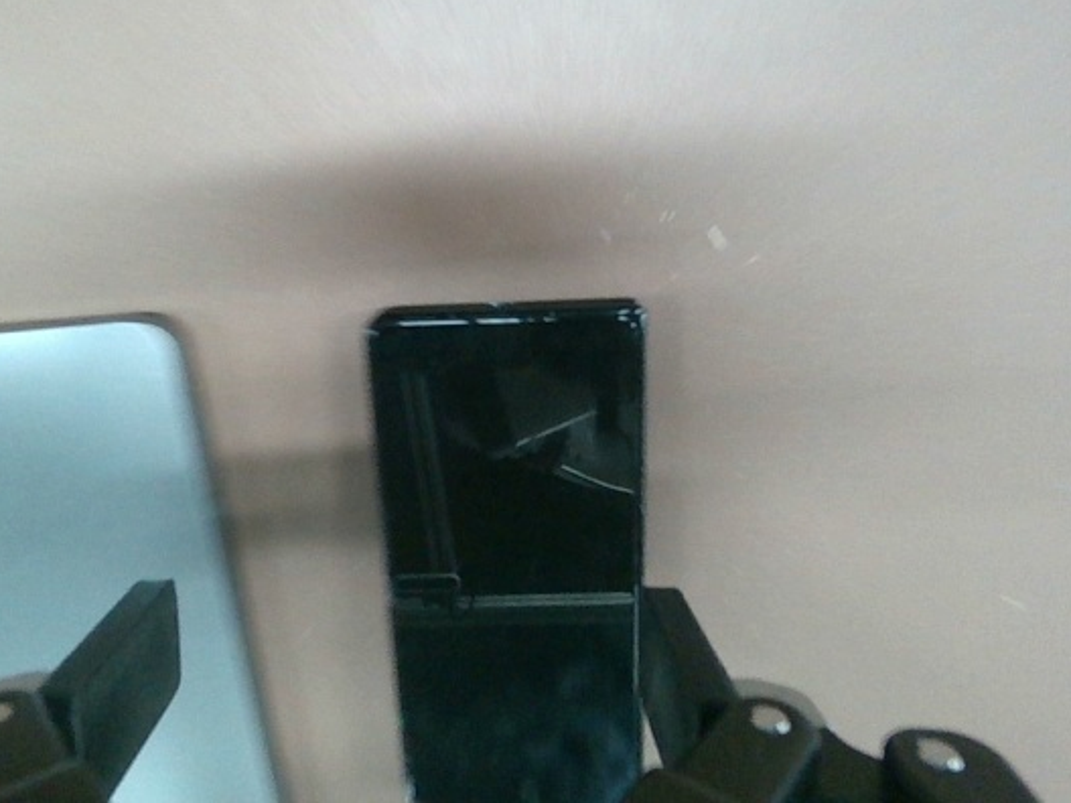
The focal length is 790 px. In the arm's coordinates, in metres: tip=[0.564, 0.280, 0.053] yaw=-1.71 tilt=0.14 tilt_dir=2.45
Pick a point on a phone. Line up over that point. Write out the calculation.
Phone: pixel (516, 499)
Where the gripper would land: (436, 519)
Error right in the picture: about 0.019 m
Error up in the picture: about 0.006 m
Picture right, in the arm's axes = (cos(yaw), sin(yaw)) = (cos(-1.71), sin(-1.71)) = (-0.139, -0.990)
Picture up, in the arm's axes = (-sin(yaw), cos(yaw)) = (0.990, -0.139)
Move = error right * picture right + error up * picture up = 0.019 * (-0.139, -0.990) + 0.006 * (0.990, -0.139) = (0.003, -0.020) m
Target = tip + move = (0.564, 0.280) + (0.003, -0.020) = (0.567, 0.260) m
Distance to move = sqrt(0.003^2 + (-0.020)^2) = 0.02022 m
Lined up to begin with (within 0.02 m)? 0.02022 >= 0.02, so no
